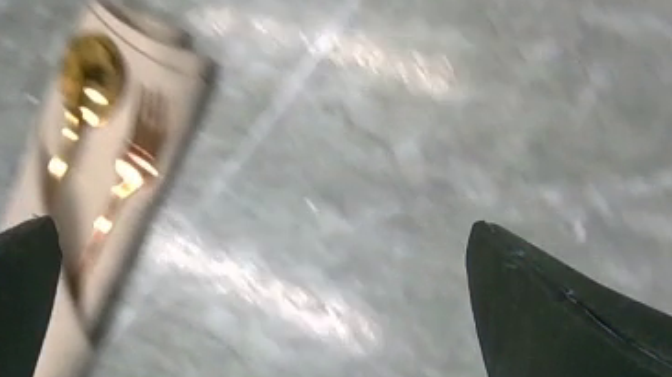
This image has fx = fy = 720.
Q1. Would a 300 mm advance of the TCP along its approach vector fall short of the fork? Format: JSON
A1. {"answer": false}

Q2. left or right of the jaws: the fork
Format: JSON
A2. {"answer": "left"}

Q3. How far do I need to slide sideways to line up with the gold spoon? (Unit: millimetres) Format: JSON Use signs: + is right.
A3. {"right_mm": -104}

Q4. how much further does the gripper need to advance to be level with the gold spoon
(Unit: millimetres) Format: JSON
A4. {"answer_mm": 208}

